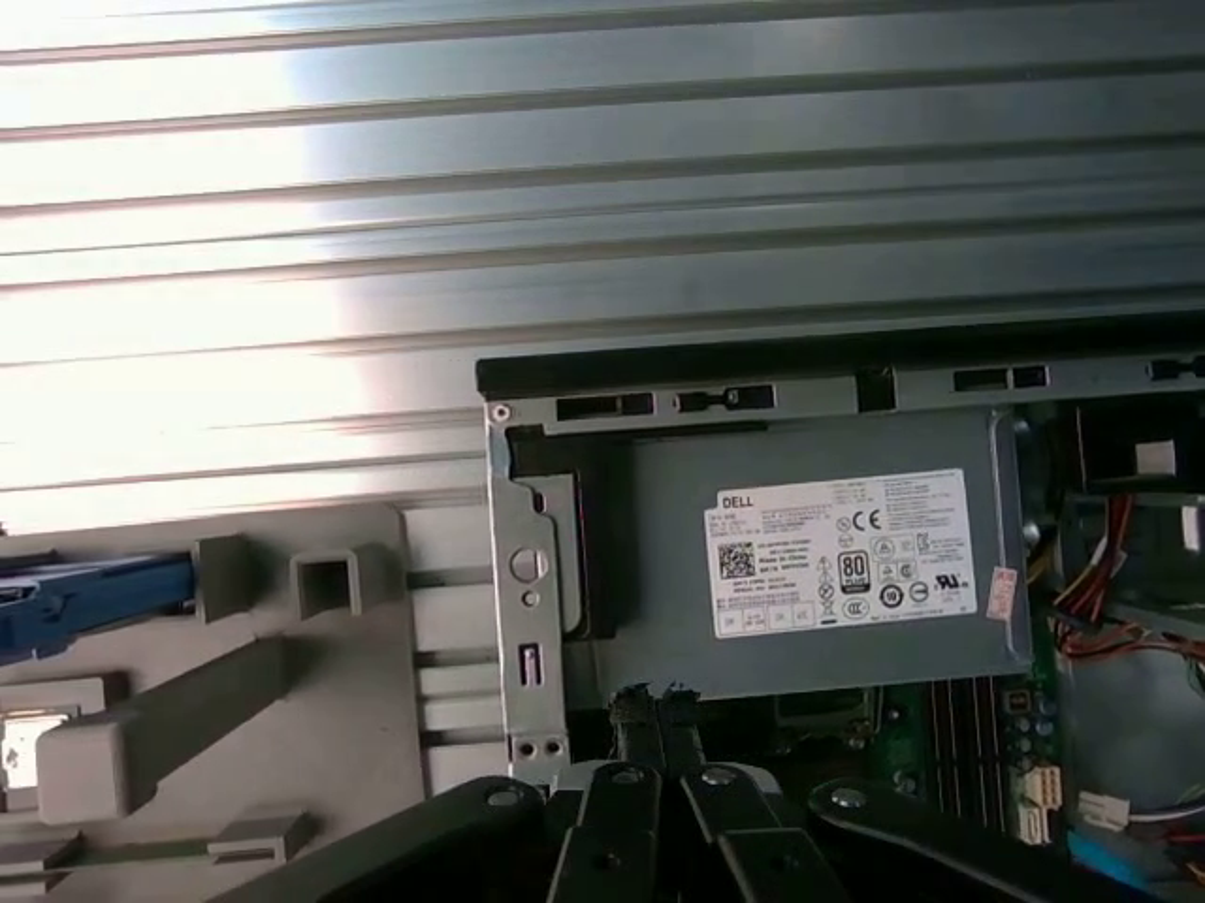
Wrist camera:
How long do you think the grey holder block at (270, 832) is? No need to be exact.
~4 cm
